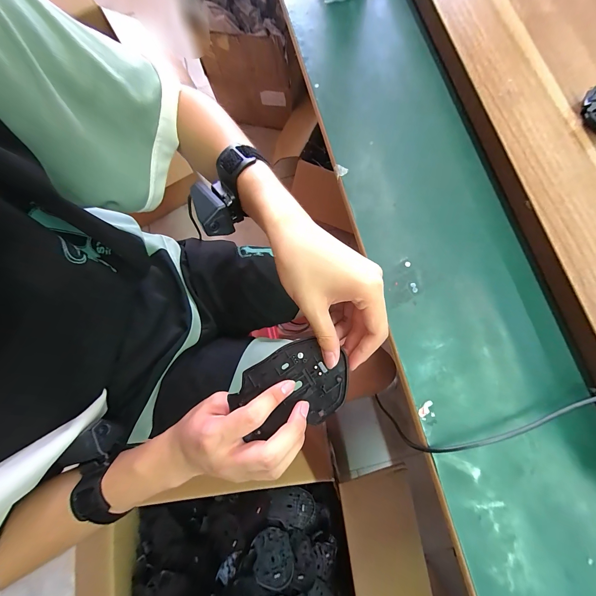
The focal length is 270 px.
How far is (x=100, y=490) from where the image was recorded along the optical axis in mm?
267

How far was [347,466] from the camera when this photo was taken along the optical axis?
2.864 feet

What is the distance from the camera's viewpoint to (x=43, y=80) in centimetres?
19.4

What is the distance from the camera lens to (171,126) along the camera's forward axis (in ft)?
1.00

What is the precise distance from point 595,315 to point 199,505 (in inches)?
30.78

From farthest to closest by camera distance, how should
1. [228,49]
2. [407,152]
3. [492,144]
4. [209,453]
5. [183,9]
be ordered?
[183,9], [228,49], [407,152], [492,144], [209,453]

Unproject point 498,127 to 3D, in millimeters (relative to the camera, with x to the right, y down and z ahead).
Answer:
(233, -198, 310)

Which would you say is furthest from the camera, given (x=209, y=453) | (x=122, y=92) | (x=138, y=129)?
(x=138, y=129)

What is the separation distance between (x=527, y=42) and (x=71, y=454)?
71.6 centimetres

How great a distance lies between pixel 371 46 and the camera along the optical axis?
0.38 metres

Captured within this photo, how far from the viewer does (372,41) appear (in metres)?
0.39

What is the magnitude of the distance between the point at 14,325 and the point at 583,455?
1.903 feet

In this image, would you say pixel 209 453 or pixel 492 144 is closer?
pixel 209 453

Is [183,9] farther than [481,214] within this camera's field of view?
Yes

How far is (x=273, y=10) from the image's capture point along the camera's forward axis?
0.81m

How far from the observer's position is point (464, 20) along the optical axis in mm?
349

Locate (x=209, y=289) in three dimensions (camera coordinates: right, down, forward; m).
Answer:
(-0.156, -0.016, 0.472)

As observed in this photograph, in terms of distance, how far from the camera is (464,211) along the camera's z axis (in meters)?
0.35

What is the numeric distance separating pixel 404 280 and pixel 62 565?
154.2cm

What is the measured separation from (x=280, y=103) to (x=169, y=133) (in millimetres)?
926

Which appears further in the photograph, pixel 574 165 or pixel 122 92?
pixel 574 165

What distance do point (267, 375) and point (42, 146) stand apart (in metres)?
0.27

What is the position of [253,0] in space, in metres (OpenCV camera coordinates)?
(-0.136, -0.909, 0.815)
